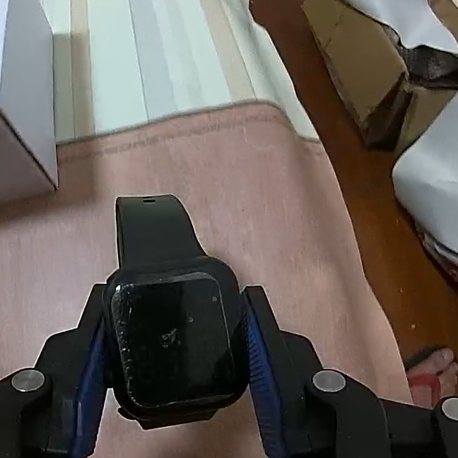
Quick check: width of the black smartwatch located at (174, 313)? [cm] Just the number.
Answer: 3.3
